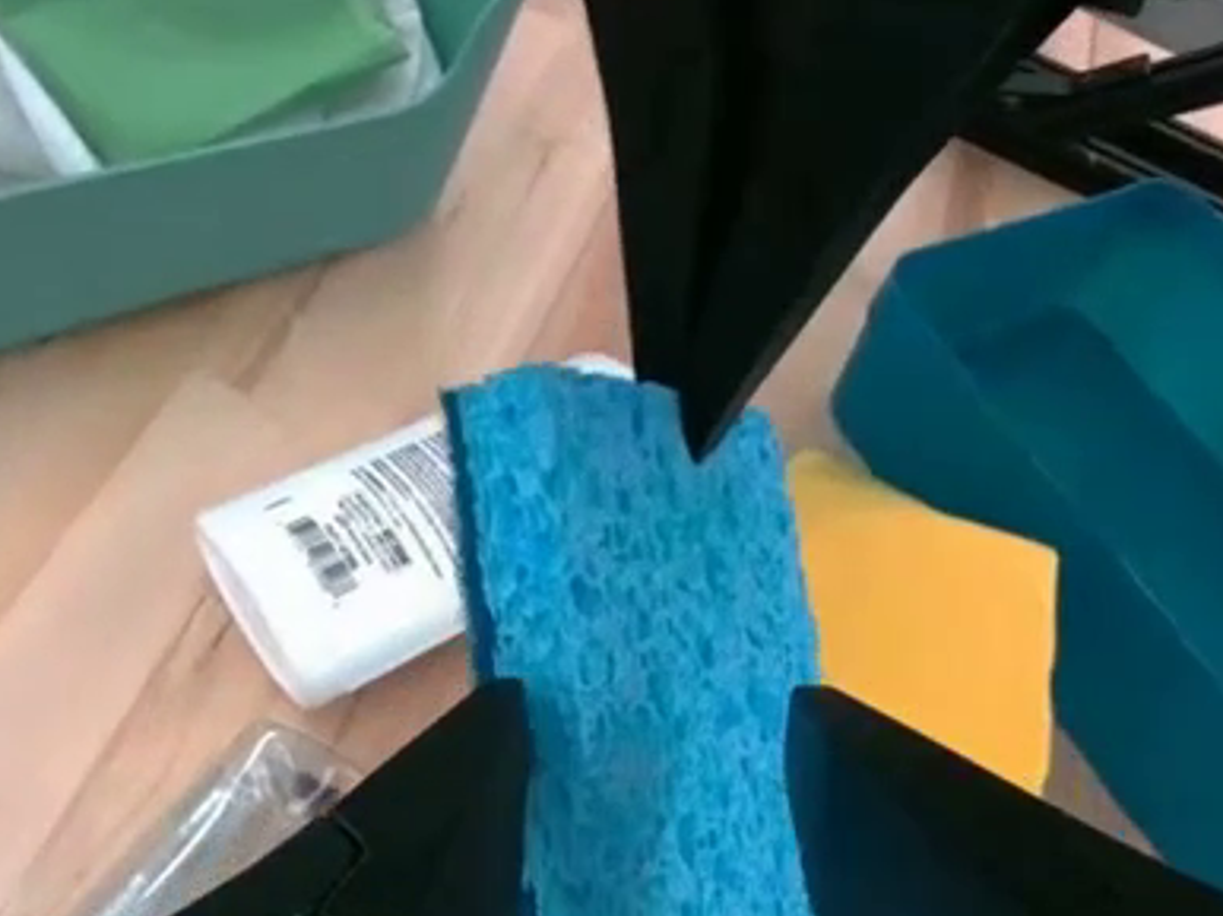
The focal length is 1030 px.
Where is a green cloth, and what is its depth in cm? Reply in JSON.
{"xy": [169, 52], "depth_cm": 31.0}
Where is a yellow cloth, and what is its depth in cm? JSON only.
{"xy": [929, 587], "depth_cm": 31.6}
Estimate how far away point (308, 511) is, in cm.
28.4
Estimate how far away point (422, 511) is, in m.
0.293
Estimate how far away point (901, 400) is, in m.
0.360
